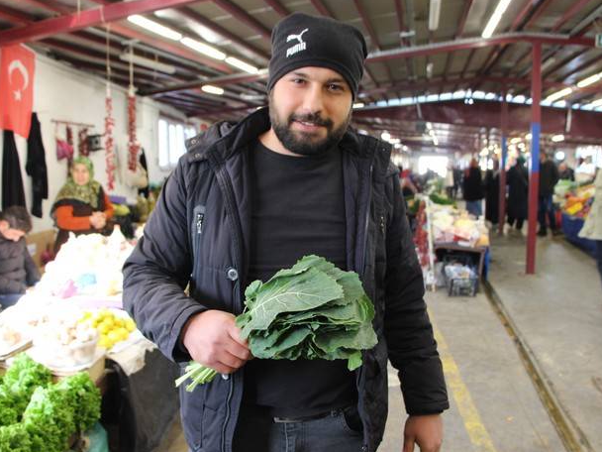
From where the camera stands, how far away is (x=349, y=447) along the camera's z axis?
156cm

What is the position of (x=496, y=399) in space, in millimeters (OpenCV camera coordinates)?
(1641, 1461, 4372)

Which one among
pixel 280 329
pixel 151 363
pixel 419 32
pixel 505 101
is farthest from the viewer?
pixel 505 101

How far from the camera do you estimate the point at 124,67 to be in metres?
10.5

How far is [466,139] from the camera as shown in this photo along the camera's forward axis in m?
37.0

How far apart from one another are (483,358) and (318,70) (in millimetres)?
4565

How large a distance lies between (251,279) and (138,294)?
322mm

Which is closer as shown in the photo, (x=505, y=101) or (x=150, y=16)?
(x=150, y=16)

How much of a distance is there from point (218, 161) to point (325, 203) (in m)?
0.34

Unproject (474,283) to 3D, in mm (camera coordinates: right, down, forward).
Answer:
(2556, 853, 7641)

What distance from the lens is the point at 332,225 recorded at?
153cm

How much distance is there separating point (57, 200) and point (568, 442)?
6.34 meters

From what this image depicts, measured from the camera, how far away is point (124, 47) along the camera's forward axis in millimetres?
9039

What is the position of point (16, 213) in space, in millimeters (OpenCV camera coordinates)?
(-2964, -129, 5208)

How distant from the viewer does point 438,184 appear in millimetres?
15747

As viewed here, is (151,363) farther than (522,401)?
No

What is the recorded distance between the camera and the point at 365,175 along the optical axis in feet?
5.19

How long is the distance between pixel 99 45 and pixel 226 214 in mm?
8340

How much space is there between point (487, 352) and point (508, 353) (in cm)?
20

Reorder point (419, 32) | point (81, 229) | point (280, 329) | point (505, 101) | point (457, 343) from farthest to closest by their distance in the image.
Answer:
1. point (505, 101)
2. point (419, 32)
3. point (81, 229)
4. point (457, 343)
5. point (280, 329)

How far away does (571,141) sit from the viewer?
27.6 metres

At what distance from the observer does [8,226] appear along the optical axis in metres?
5.18

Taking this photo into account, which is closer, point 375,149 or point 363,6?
point 375,149
